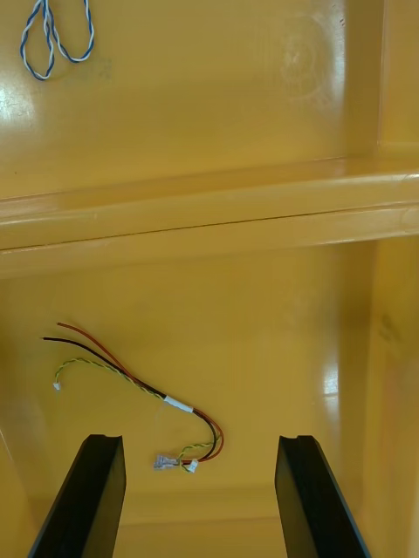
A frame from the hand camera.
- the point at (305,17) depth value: 18.5 cm
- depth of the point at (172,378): 26.6 cm
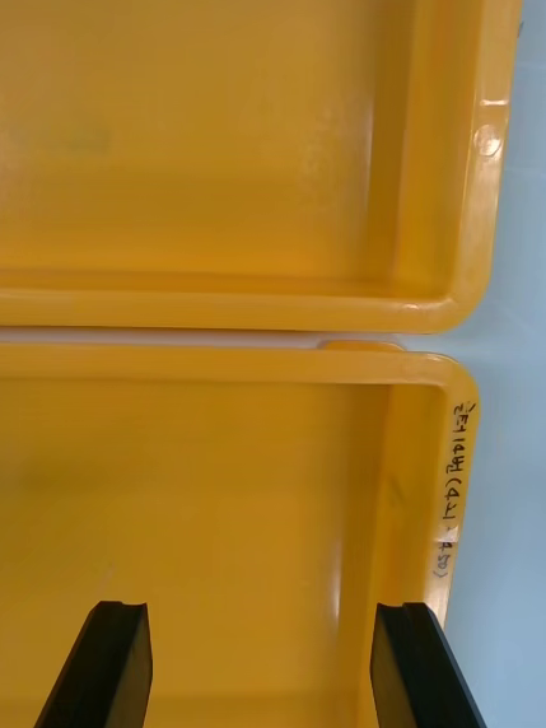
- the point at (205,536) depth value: 30.2 cm
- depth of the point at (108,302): 20.6 cm
